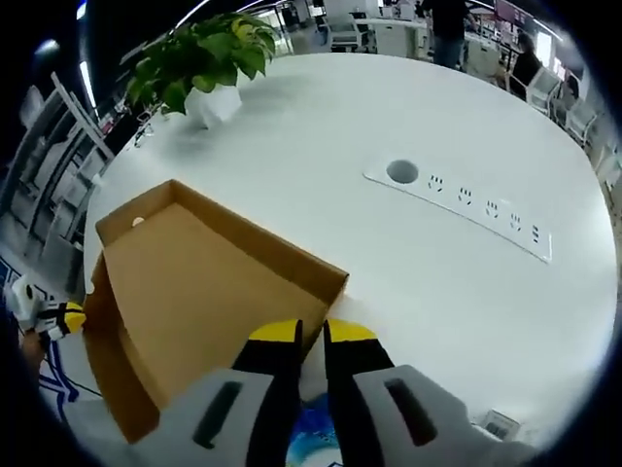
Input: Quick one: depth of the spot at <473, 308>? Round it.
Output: 0.14 metres.
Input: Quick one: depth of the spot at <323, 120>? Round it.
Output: 0.32 metres.
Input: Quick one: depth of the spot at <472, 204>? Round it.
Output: 0.19 metres.
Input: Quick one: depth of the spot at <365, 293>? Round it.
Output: 0.18 metres.
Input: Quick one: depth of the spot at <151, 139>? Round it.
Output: 0.61 metres.
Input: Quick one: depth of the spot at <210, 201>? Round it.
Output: 0.21 metres.
